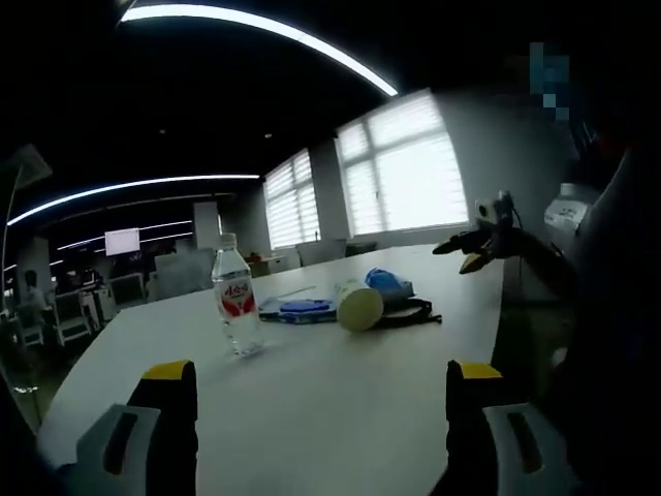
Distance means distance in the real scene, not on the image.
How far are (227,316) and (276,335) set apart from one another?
0.115 metres

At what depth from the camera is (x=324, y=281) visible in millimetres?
817

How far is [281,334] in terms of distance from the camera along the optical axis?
0.365 m

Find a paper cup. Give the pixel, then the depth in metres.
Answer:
(359,306), 0.310 metres

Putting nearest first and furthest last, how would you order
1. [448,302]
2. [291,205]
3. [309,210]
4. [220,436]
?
[220,436], [448,302], [309,210], [291,205]

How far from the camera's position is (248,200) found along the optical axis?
5.734 metres

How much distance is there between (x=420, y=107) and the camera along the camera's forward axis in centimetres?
206.0

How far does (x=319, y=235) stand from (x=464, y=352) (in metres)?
3.740

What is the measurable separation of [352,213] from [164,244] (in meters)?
5.090

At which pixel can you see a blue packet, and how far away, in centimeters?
(387, 282), 39.1 centimeters

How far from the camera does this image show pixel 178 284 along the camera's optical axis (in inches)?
48.14

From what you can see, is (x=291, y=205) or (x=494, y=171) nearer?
(x=494, y=171)

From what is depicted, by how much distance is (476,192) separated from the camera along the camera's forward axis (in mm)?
1865

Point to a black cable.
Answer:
(416,311)

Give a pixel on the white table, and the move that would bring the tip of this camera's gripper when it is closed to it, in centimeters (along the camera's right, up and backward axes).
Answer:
[341,413], offset (1.5, -8.0, -3.3)

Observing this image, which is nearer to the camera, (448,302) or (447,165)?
(448,302)

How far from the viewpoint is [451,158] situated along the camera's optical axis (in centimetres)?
198.8

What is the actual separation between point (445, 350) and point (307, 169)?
4172 mm

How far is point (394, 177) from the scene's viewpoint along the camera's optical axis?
8.603ft

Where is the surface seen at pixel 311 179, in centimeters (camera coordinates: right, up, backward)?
(-28.7, 153.8, -384.5)

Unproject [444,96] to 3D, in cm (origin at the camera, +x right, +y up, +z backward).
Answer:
(142.2, 200.2, -177.7)

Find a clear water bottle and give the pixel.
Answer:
(235, 300)
